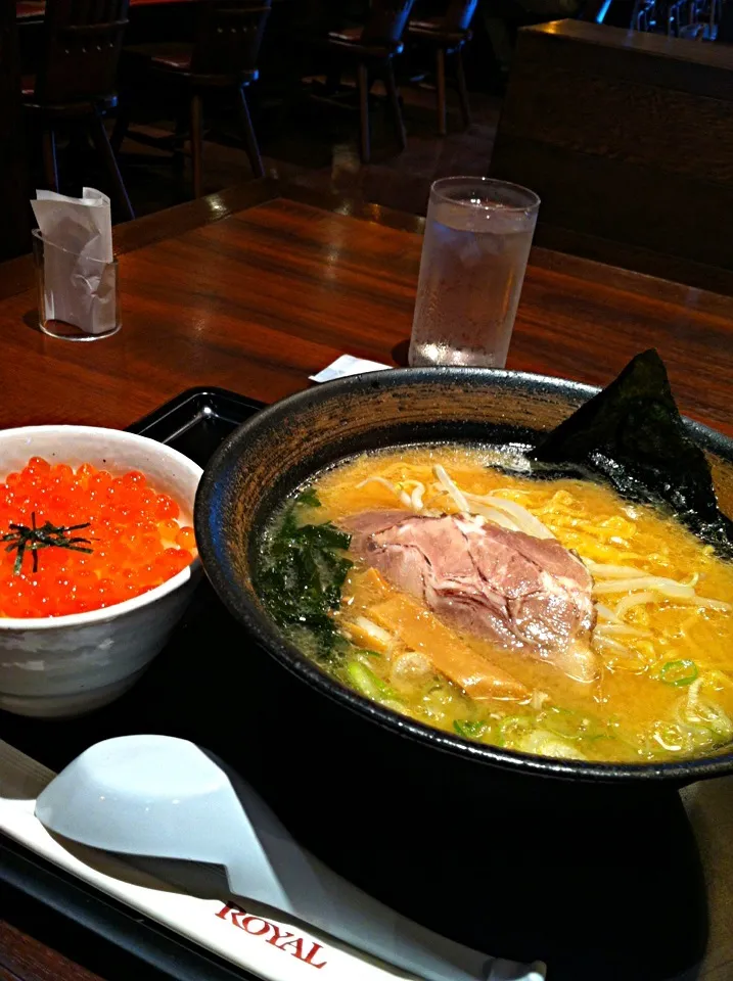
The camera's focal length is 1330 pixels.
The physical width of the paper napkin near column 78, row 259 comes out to 4.8 cm.
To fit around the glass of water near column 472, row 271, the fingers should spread 7.1 cm.
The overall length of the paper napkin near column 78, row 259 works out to 9.7 cm.
